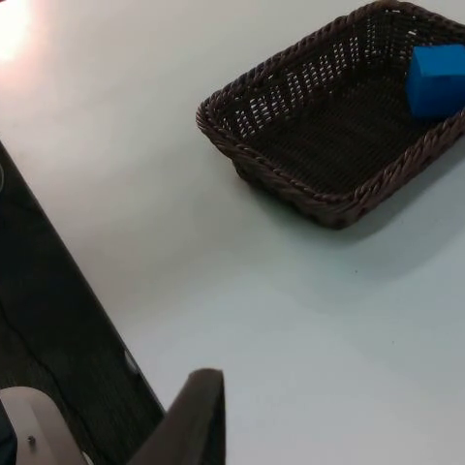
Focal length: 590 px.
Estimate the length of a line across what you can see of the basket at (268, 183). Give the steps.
Physical span ≈ 27.4 cm
Edge pixels: (251, 183), (458, 23)
Apparent span = √((458 - 251)² + (183 - 23)²) = 262 px
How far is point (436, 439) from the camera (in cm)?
39.6
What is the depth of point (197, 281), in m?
0.496
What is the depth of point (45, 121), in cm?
65.7
